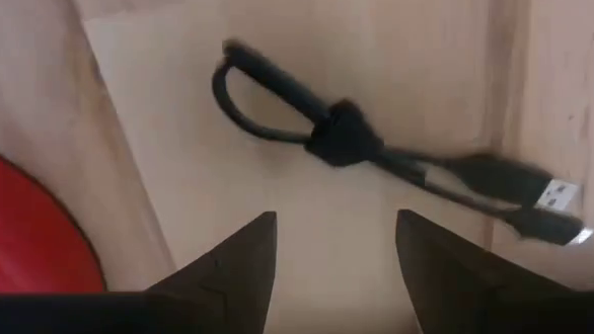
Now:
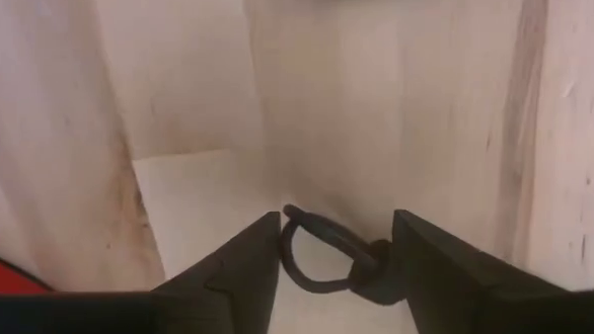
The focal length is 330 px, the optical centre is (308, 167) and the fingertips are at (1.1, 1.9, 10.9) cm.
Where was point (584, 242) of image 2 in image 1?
[587, 116]
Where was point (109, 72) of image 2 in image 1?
out of view
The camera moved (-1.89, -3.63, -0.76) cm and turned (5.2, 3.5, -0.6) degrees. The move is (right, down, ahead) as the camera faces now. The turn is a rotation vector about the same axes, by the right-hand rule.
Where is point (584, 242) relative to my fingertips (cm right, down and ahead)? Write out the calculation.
Same point in image 1: (587, 116)
Lens distortion: small
Without the rotation = (587, 116) rotated by (-5.2, -3.5, 0.6) degrees = (552, 151)
Shift in y = 151 - 242 = -91 px
Pixels from centre = 151 - 167 = -16 px
Depth = (focal length * move down - pixels from centre * move ahead) / shift = (330 * (-3.63) - (-16) * (-0.76)) / (-91) = (-1197.9 - 12.16) / (-91) = -1210.06 / (-91) = 13.3 cm
Right of the camera ~ 11.3 cm
Down from the camera ~ 3.0 cm
Offset = (right, down, depth) - fingertips = (11.3, 3.0, 13.3) - (1.1, 1.9, 10.9) = (10.2, 1.1, 2.4) cm
Between the fingers? no
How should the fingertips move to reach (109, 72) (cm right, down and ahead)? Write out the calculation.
Same point in image 1: out of view, so can't triangulate
Estimated depth ~ 10.3 cm
Right of the camera = (x - centre x) * depth / focal length = (109 - 308) * 10.3 / 330 = -6.2 cm
Down from the camera = (y - centre y) * depth / focal length = (72 - 167) * 10.3 / 330 = -3.0 cm
Offset = (right, down, depth) - fingertips = (-6.2, -3.0, 10.3) - (1.1, 1.9, 10.9) = (-7.3, -4.9, -0.6) cm
Between the fingers? no
